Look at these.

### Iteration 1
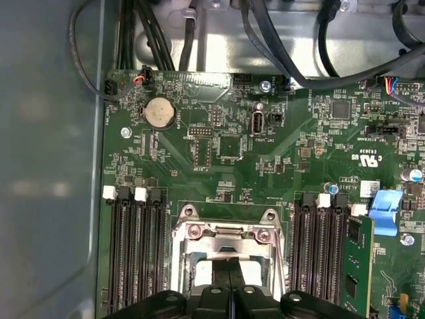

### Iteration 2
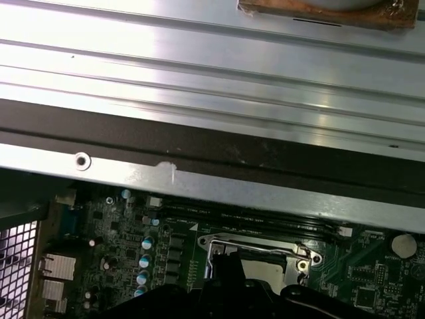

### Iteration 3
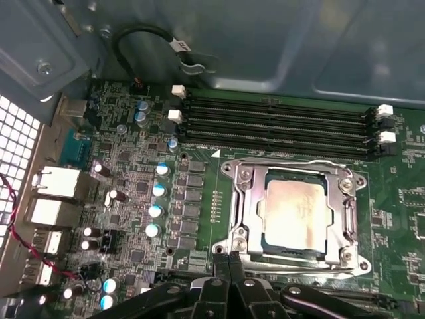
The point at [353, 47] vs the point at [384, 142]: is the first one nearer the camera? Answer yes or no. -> Yes.
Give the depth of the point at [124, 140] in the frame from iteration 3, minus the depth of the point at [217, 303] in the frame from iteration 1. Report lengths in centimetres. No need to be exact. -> 10 centimetres.
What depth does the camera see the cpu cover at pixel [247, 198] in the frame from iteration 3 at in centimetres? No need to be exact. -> 18 centimetres.
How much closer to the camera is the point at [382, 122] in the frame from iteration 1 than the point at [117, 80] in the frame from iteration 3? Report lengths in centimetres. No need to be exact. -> 3 centimetres.
